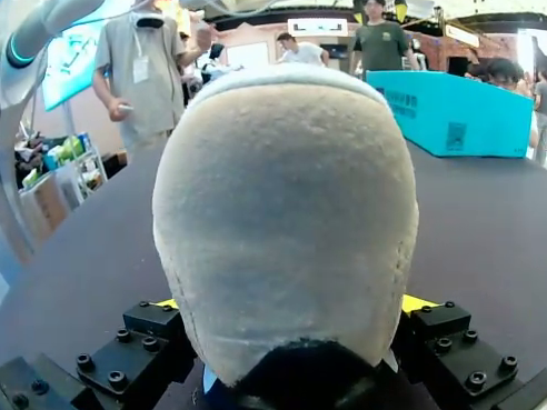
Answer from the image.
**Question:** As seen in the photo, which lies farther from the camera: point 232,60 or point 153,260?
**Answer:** Point 232,60.

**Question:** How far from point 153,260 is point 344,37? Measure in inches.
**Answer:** 258.1 inches.

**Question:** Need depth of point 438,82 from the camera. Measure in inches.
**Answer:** 10.1 inches.

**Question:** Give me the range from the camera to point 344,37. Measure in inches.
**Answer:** 185.0 inches.

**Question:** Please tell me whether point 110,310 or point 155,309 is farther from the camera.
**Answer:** Point 110,310.

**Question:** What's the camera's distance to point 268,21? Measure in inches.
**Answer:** 183.6 inches.

